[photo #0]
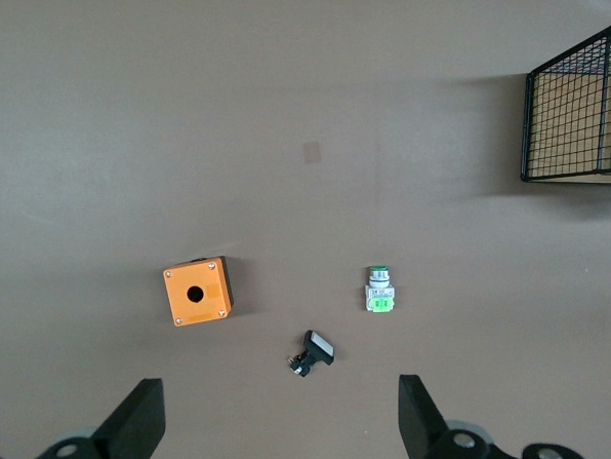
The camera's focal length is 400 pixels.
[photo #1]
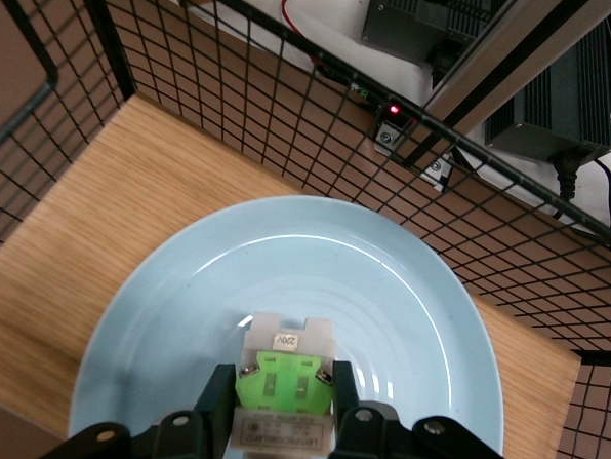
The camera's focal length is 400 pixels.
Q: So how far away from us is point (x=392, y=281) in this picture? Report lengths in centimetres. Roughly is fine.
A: about 20 centimetres
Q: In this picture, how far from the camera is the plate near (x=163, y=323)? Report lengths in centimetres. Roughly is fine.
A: about 18 centimetres
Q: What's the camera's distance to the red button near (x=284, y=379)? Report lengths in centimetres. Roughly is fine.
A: about 15 centimetres
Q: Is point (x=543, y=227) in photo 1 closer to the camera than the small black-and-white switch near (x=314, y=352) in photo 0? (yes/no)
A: yes
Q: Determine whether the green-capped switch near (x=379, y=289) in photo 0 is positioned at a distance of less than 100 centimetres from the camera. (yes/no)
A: yes
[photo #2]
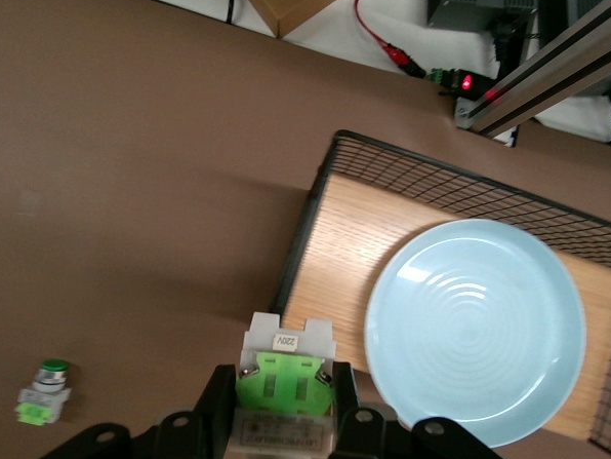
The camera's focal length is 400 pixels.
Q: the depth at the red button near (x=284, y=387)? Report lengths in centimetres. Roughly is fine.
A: about 15 centimetres
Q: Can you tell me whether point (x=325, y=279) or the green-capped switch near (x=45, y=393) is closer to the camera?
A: point (x=325, y=279)
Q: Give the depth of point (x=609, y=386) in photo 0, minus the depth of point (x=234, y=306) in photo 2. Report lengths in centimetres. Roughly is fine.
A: 13 centimetres
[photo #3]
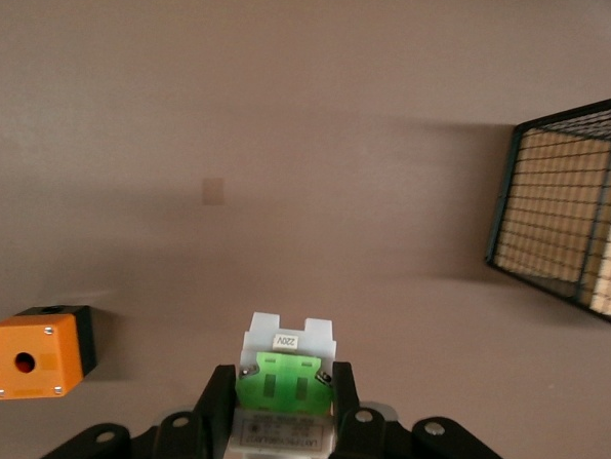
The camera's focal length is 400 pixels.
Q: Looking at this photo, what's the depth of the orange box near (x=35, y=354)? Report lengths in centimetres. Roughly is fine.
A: about 39 centimetres
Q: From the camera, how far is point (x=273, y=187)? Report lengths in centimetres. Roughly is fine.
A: about 43 centimetres
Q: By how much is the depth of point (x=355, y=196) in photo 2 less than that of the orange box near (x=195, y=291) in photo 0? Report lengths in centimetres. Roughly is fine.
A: 18 centimetres
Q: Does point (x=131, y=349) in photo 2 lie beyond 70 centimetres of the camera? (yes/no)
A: no
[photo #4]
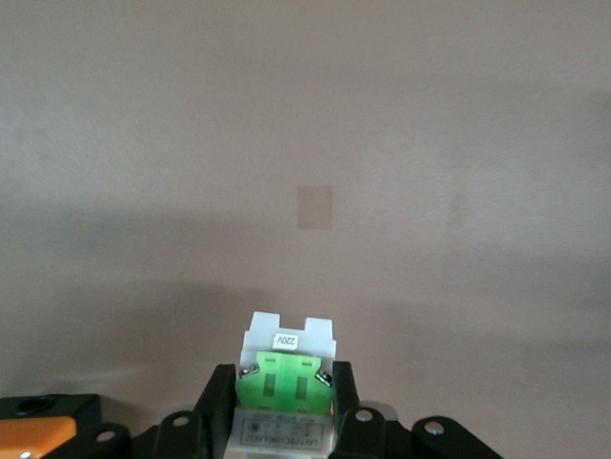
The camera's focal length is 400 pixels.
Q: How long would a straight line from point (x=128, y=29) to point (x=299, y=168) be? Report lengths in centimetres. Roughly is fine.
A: about 14 centimetres
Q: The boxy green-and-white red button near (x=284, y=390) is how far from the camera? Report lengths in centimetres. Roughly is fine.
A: about 15 centimetres
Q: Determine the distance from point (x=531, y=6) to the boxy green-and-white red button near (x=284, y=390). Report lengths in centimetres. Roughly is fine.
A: about 28 centimetres
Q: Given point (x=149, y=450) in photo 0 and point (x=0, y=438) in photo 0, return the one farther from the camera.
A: point (x=0, y=438) in photo 0
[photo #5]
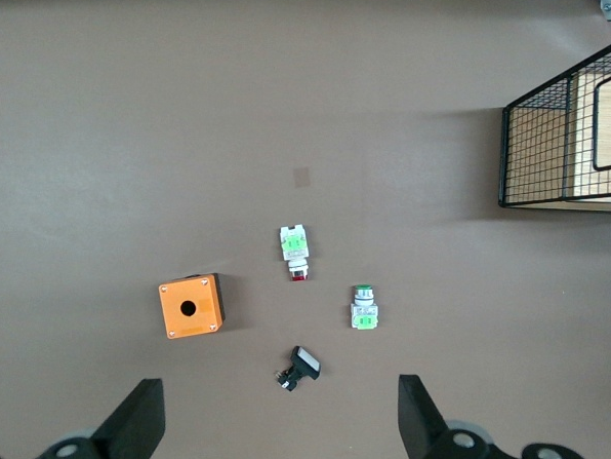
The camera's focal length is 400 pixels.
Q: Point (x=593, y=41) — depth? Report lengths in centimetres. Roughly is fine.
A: about 62 centimetres
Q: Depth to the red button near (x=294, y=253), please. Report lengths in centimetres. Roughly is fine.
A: about 59 centimetres
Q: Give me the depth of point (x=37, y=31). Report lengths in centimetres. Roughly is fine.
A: about 60 centimetres
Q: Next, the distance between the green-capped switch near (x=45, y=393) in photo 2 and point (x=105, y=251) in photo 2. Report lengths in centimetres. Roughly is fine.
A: about 17 centimetres
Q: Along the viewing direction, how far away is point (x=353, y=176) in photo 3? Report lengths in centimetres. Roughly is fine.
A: about 43 centimetres
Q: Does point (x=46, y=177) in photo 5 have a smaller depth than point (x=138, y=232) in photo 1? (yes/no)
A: no
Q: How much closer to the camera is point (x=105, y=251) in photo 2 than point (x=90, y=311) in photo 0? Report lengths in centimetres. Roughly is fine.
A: 10 centimetres
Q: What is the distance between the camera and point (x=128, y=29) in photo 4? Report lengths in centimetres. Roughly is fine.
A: about 26 centimetres
